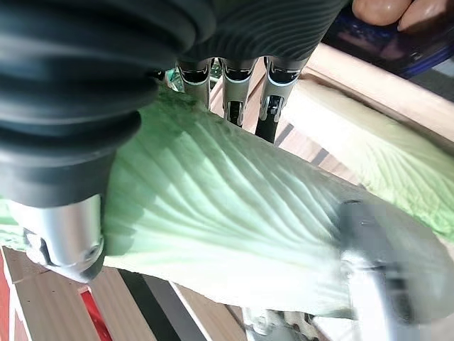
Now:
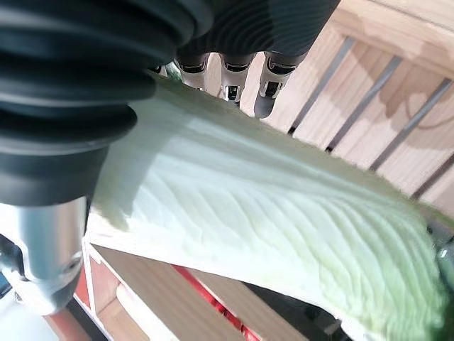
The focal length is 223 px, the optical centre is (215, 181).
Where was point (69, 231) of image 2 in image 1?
on the gripper
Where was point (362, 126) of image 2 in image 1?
hidden
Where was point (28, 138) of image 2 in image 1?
on the gripper
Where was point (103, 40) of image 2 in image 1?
on the gripper
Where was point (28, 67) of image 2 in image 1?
on the gripper
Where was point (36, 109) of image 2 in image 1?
on the gripper
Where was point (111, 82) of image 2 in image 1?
on the gripper
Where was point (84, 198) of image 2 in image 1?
on the gripper
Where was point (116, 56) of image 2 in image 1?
on the gripper
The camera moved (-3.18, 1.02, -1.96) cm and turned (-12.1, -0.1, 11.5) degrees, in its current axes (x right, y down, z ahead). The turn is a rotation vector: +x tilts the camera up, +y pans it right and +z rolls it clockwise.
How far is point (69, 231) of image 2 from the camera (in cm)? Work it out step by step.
Same point in image 1: it moves with the camera, so can't triangulate
Depth by eye ≈ 6.7 cm
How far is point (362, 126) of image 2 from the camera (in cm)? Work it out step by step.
Same point in image 1: hidden, so can't triangulate
Depth by eye ≈ 40.0 cm
